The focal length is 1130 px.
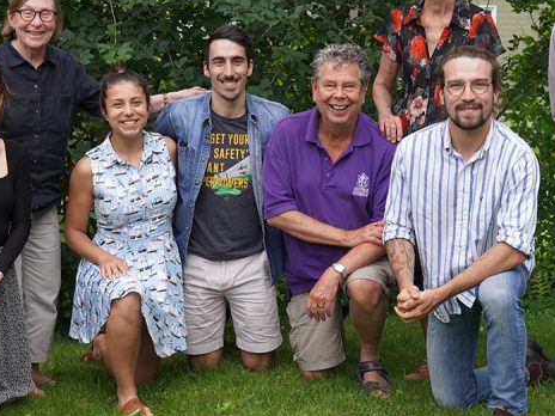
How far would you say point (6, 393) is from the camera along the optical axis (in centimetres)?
490

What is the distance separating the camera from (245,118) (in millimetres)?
5452

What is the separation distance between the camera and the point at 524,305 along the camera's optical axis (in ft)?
23.9

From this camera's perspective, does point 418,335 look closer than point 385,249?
No

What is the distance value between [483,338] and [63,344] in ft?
7.75

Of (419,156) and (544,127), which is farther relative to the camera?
(544,127)

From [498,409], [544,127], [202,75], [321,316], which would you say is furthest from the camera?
[544,127]

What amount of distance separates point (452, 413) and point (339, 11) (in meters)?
2.75

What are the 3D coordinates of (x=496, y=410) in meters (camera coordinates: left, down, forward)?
(-0.83, 0.76, 4.23)

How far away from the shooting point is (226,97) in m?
5.31

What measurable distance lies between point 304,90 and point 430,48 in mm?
1403

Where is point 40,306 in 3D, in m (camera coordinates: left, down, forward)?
(1.11, 0.46, 5.33)

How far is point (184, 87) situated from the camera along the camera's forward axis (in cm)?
619

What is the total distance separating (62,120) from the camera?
523cm

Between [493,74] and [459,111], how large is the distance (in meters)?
0.20

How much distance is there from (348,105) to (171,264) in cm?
108

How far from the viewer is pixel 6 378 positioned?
4.92 meters

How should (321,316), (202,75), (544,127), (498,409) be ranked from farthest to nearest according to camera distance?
(544,127), (202,75), (321,316), (498,409)

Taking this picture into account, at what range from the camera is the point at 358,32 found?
6.45 m

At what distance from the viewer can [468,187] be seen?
14.4 feet

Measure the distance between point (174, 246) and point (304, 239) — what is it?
608 millimetres

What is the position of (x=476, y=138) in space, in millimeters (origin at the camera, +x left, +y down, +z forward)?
(-782, -275, 4401)

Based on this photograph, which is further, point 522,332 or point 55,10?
point 55,10
